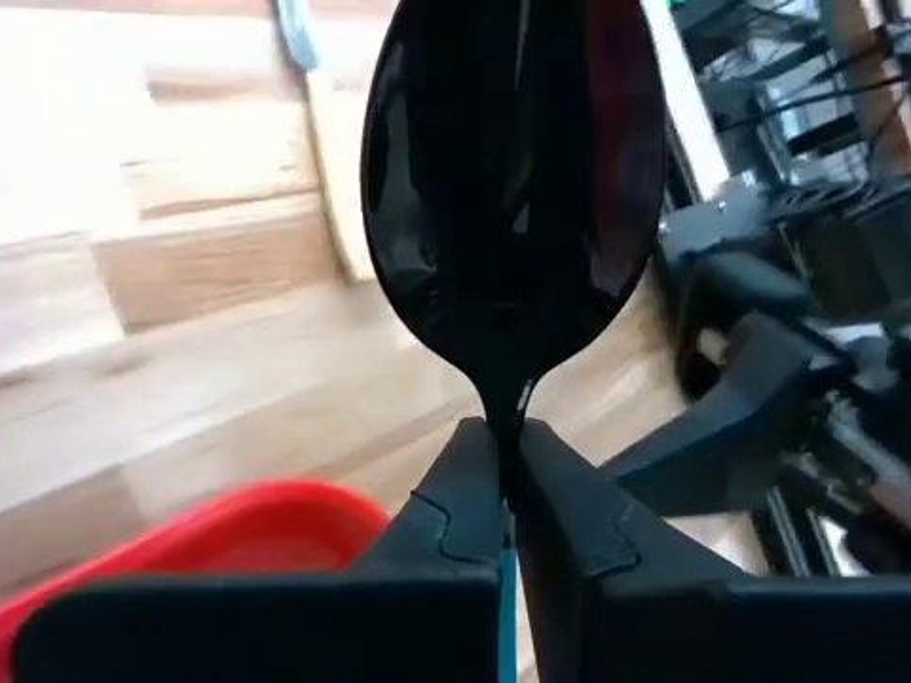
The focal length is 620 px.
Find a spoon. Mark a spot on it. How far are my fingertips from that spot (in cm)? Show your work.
Where the fingertips would meet: at (514, 454), depth ≈ 11.0 cm
Spoon: at (515, 152), depth ≈ 9.2 cm
Ahead = object depth - fingertip depth = 9.2 - 11.0 = -1.8 cm
Right of the fingertips ≈ -0.1 cm
Down from the fingertips ≈ -4.8 cm
Total distance = sqrt(ahead^2 + right^2 + down^2) = sqrt((-1.8)^2 + (-0.1)^2 + (-4.8)^2) = 5.1 cm
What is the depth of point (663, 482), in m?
0.162
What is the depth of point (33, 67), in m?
0.234
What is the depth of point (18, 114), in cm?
22.8
